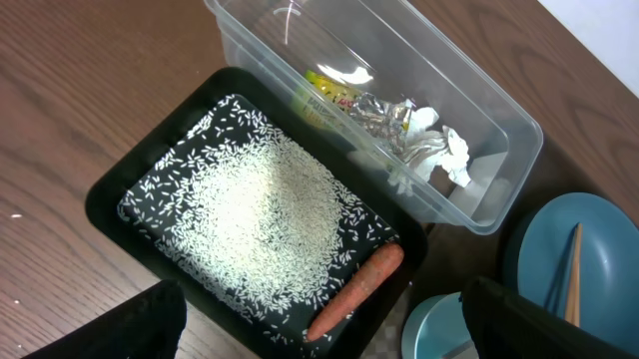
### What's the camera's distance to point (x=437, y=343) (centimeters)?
30.8 cm from the camera.

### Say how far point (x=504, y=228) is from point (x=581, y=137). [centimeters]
19.8 cm

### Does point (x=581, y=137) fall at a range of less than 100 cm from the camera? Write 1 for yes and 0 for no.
1

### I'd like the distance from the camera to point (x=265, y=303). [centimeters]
Roughly 31.3 cm.

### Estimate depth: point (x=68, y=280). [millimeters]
I'd estimate 279 mm.

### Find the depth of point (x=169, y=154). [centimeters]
That's 31.2 cm.

